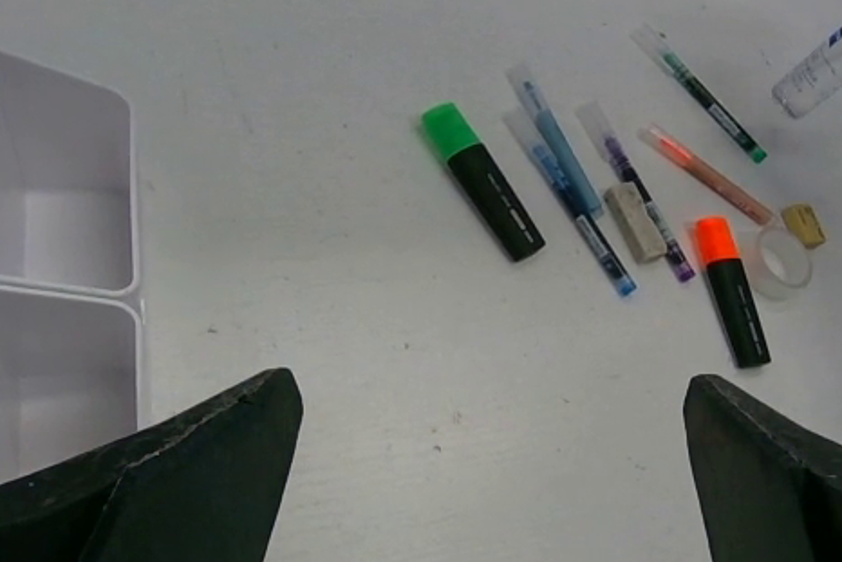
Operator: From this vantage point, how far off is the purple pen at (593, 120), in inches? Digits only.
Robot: 19.4
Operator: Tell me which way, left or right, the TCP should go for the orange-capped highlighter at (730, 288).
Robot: right
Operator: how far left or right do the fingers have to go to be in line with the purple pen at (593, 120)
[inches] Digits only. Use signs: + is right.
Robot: +2.3
